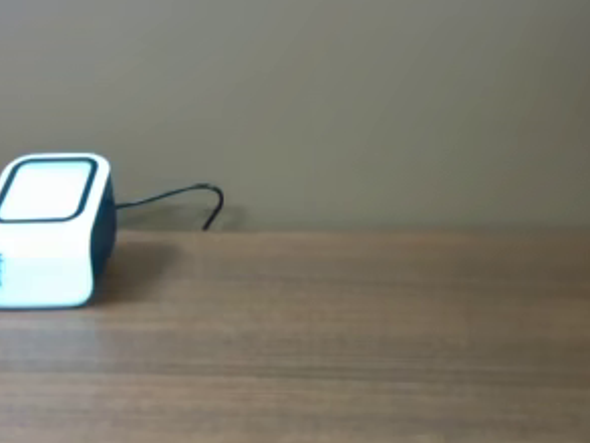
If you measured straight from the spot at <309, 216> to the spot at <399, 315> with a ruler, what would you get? 7.4 inches
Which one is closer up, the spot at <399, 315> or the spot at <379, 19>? the spot at <399, 315>
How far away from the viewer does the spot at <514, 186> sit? 24.0 inches
